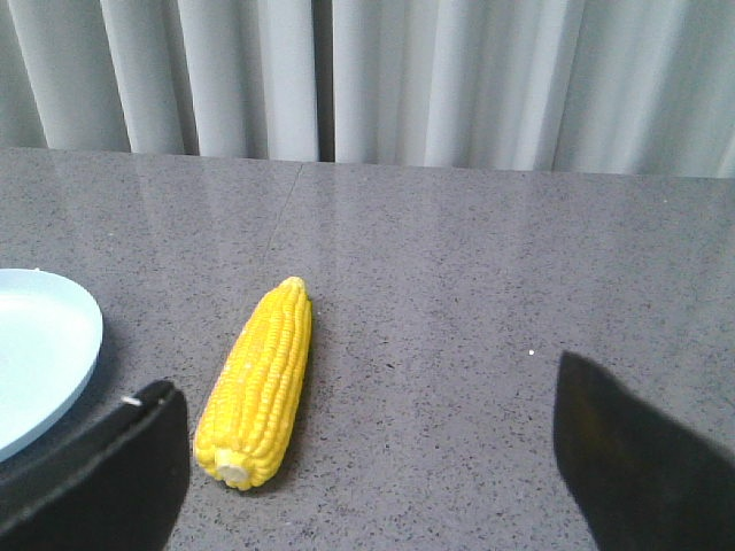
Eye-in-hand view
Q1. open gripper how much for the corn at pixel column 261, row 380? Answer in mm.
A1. It's about 51 millimetres across.

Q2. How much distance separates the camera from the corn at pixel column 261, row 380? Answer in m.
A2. About 0.33 metres.

